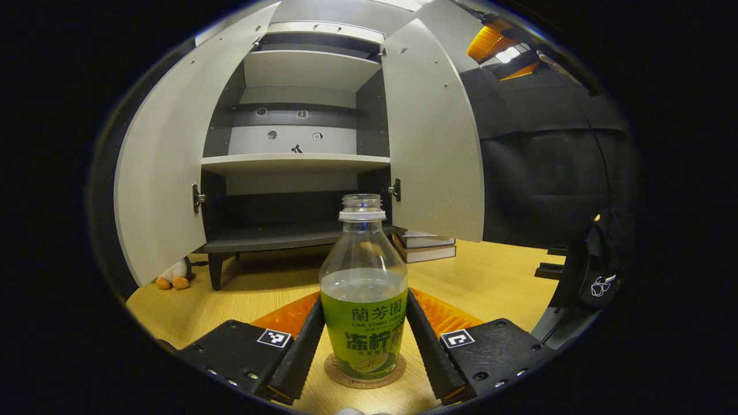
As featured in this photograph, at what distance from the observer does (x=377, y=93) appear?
49.8 cm

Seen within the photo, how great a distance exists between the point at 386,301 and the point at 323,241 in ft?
1.024

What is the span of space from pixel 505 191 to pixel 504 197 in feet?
0.140

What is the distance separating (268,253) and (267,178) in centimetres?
29.9

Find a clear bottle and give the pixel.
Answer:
[364, 287]

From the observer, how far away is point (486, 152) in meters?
0.931

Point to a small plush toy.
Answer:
[173, 275]

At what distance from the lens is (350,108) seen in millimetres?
673

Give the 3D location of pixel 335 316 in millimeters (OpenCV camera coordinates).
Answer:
(-20, 77, 98)

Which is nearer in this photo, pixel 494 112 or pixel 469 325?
pixel 469 325

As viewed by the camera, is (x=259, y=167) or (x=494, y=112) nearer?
(x=259, y=167)

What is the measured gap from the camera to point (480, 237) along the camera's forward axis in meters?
0.257

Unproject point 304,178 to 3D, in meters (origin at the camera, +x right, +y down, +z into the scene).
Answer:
(-0.215, -0.121, 0.594)

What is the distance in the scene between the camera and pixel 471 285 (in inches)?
13.47

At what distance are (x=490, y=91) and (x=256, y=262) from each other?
156.5 cm

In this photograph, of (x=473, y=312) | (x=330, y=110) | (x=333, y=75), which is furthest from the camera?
(x=330, y=110)

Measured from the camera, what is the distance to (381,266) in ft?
0.346

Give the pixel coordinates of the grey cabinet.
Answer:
[297,162]

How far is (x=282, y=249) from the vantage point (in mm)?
631

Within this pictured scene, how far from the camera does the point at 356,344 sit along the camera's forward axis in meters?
0.093

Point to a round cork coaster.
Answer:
(337,373)
